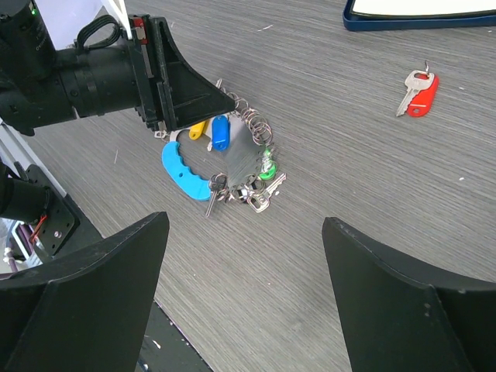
Would a rule saying the gripper must be to the left of the small red-headed key @ (x=421, y=105), in the camera's view, be satisfied? Format: JSON
Answer: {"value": "yes"}
Where, left or right, would the dark blue tray @ (x=353, y=22) be in a top-bottom flipped copy of the picture? Format: JSON
Answer: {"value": "right"}
